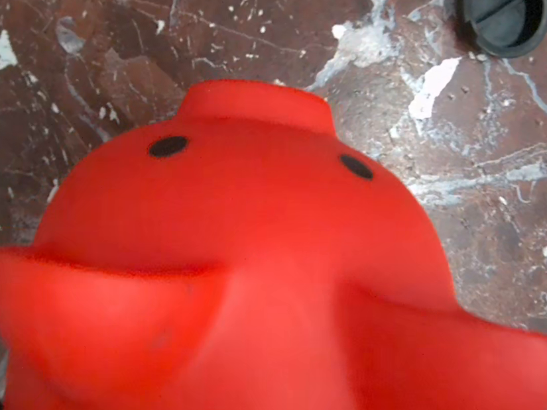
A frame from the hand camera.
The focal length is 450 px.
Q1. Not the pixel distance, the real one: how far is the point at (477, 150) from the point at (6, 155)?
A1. Around 17.7 cm

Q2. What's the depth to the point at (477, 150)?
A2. Around 18.5 cm

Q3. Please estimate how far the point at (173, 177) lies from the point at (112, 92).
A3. Around 9.4 cm

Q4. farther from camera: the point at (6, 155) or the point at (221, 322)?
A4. The point at (6, 155)

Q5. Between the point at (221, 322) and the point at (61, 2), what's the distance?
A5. Around 13.3 cm

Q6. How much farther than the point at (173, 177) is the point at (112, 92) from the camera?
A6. Around 7.8 cm

